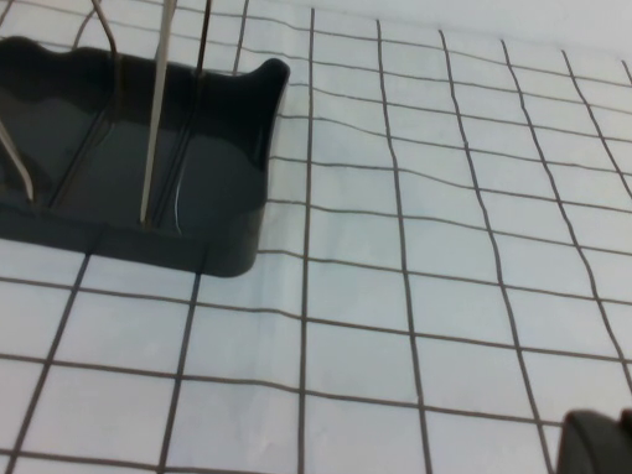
nearer the camera? the surface at 96,165 or the surface at 342,324
the surface at 342,324
Quick one: depth of the surface at 53,25?
0.479 m
What is the depth value of the surface at 600,3?
0.572 m
